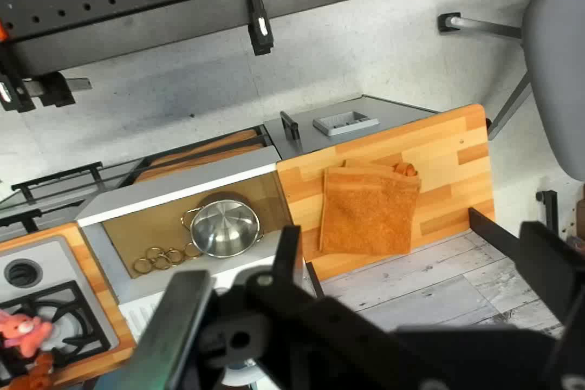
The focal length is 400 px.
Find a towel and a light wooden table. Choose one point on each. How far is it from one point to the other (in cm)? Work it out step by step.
Towel: at (371, 211), depth ~ 73.0 cm
Light wooden table: at (444, 135), depth ~ 73.2 cm
Difference in the image plane ~ 19.4 cm
Depth difference = 73.2 - 73.0 = 0.2 cm
Straight-line distance = sqrt(difference in the image plane**2 + depth difference**2) = sqrt(19.4**2 + 0.2**2) = 19.4 cm
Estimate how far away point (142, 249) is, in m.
0.744
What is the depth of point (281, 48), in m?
1.161
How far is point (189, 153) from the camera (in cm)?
107.0
